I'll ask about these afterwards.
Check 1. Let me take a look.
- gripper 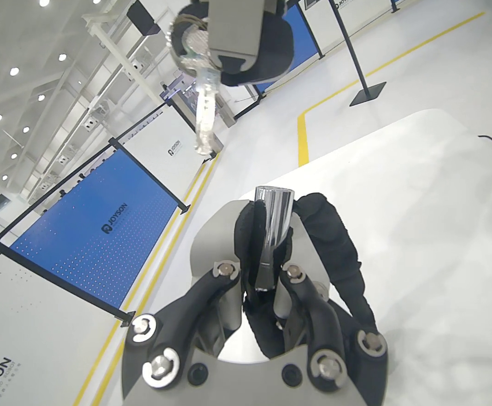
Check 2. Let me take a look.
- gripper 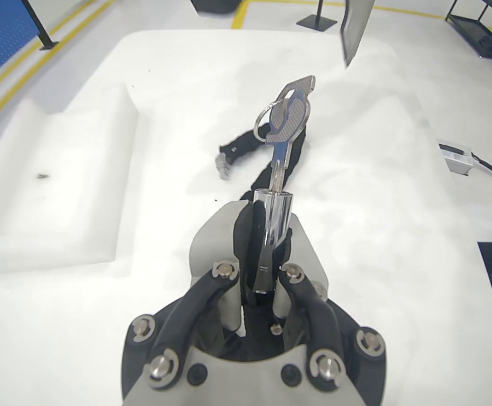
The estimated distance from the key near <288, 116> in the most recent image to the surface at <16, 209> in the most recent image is 0.322 m.
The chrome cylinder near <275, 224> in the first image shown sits 0.100 m from the camera.
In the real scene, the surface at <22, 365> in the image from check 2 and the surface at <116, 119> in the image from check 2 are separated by 0.293 m, point to point.
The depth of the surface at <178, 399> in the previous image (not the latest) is 0.051 m.
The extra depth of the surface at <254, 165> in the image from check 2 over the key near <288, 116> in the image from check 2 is 0.188 m.
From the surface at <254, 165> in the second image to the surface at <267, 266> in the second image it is 0.208 m.
